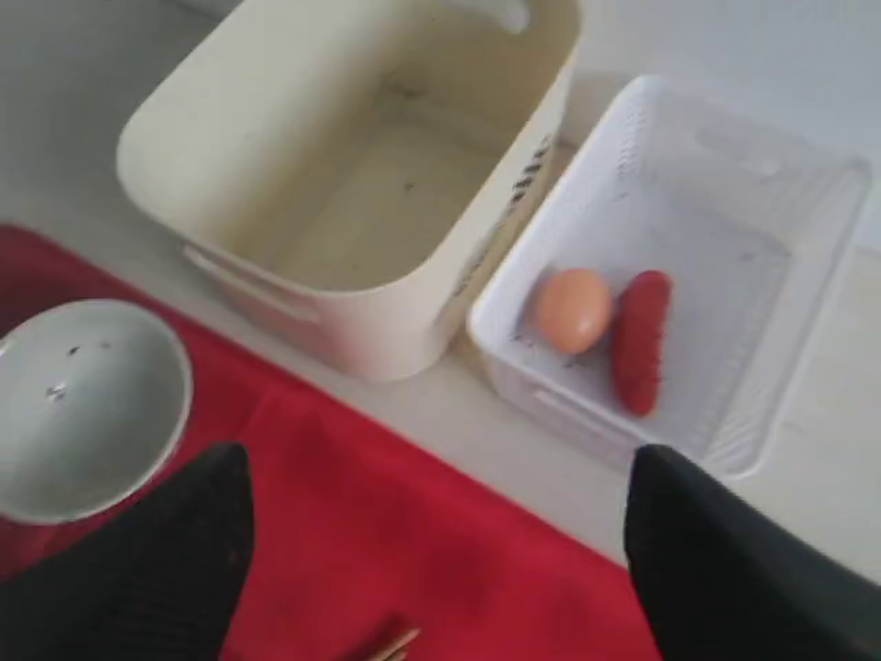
<question>Please determine whether the red sausage is within 100mm of the gripper's fingertips in straight-line distance.</question>
<answer>No.</answer>
<question>Going from the egg at (571, 310) to the red sausage at (643, 343), what are the camera-frame left/right, up/down and forward/back distances? (in mm)</question>
<answer>right by 41, then down by 19, then back by 1</answer>
